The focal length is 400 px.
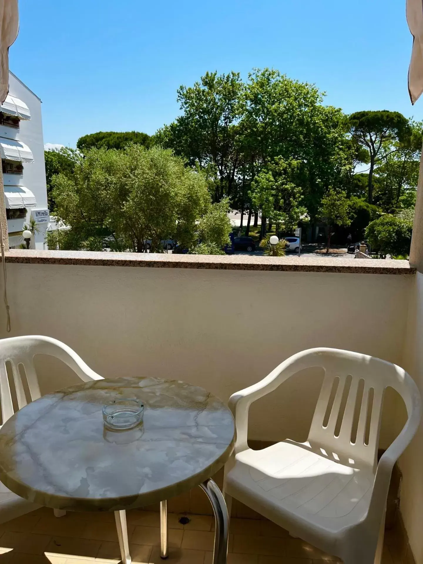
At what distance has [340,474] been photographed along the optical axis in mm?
1204

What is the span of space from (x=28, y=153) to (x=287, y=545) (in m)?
23.5

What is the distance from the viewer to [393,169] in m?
22.3

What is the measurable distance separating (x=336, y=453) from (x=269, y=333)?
1.69ft

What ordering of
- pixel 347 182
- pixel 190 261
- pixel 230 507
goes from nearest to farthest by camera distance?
pixel 230 507 < pixel 190 261 < pixel 347 182

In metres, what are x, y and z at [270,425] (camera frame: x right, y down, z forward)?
(0.25, 0.61, 1.71)

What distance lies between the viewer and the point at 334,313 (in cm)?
162

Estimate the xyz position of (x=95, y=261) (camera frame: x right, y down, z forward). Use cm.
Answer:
(-47, -8, 164)

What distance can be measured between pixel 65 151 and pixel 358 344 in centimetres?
2609

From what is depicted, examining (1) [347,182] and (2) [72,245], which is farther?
(1) [347,182]

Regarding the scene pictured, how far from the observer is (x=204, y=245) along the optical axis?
22109 mm

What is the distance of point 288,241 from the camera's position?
26.6 meters

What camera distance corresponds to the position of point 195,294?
1.65m

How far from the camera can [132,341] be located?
1717 mm

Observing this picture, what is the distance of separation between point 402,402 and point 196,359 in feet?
2.69

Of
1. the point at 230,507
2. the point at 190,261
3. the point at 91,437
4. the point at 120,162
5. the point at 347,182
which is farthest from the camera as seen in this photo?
the point at 347,182

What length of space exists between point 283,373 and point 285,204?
27.0m

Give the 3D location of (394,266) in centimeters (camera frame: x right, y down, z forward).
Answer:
(68, -6, 151)

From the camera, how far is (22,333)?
68.9 inches

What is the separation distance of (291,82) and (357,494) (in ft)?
106

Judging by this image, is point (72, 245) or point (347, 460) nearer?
point (347, 460)

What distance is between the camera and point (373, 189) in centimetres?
2555

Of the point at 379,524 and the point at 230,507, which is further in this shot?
the point at 230,507
